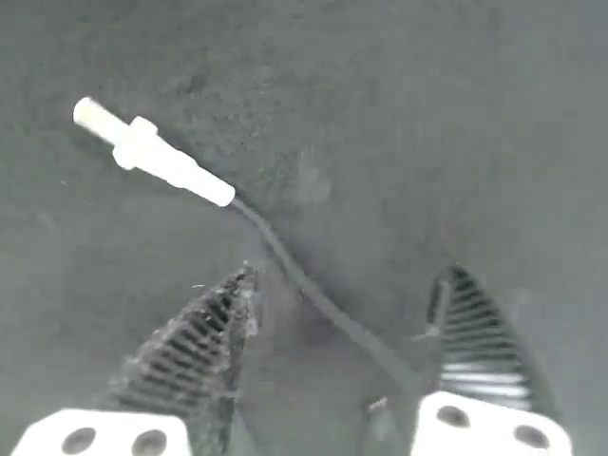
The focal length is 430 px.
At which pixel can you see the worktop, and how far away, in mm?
(456, 114), 156 mm

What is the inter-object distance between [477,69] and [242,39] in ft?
0.266

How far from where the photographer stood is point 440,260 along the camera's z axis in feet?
0.596

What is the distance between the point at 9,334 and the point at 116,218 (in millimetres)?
62

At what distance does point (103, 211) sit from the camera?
0.473 ft

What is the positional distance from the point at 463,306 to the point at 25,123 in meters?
0.135

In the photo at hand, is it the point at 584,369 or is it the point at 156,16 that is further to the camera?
the point at 584,369

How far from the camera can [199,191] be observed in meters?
0.147

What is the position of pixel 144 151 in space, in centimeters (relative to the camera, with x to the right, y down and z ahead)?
(-5.4, -2.5, 13.8)

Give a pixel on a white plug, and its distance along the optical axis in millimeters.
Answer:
[152, 152], 139 millimeters

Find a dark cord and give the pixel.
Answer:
(290,268)

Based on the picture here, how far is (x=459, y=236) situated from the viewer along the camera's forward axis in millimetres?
179

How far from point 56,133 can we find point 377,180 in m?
0.107

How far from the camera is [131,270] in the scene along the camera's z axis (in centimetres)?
15.5

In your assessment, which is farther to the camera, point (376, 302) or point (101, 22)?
point (376, 302)

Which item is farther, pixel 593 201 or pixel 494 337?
pixel 593 201

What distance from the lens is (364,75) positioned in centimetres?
14.3

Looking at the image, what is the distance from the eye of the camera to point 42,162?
0.134 meters

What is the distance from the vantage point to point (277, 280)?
169mm

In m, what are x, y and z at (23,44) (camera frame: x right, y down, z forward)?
(-0.081, -0.052, 0.119)
